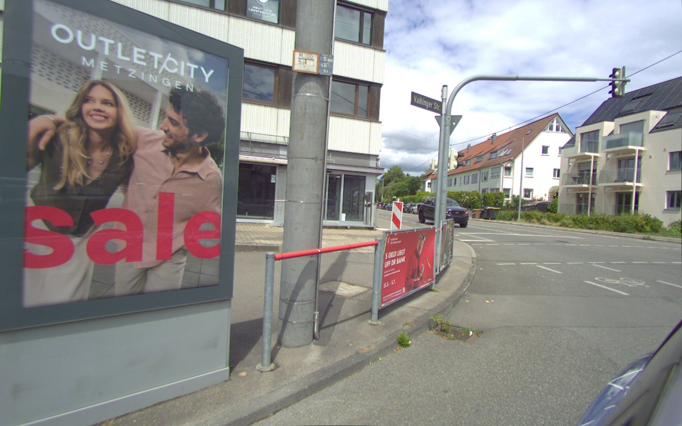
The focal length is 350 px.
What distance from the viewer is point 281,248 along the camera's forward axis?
27.5 feet

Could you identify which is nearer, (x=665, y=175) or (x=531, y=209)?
(x=665, y=175)

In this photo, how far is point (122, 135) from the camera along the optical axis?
229cm

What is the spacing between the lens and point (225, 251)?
8.03 meters

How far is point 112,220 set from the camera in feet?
7.47

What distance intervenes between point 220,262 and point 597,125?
3681cm

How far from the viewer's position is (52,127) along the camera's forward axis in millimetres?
2063

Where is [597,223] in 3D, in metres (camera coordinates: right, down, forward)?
(19.47, 1.05, 26.24)

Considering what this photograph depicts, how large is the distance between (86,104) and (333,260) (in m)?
5.93

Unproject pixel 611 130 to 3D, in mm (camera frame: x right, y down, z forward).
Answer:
(24183, -6638, 31000)

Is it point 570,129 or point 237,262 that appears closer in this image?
point 237,262

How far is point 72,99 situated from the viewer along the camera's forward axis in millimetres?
2120

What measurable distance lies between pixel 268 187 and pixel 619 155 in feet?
96.9

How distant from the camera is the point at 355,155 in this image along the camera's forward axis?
15014mm

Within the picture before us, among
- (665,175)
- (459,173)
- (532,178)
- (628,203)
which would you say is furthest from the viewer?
(459,173)

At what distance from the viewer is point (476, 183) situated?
2348 inches

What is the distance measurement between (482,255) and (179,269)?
782 centimetres

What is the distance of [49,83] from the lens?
2.04 m

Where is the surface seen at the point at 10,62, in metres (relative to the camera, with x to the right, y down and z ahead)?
(-1.74, -0.75, 1.89)

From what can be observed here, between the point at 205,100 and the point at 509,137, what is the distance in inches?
2452

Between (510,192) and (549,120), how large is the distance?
10.5 m

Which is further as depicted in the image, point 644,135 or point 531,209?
point 531,209

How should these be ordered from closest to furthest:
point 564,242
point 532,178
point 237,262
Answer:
point 237,262
point 564,242
point 532,178
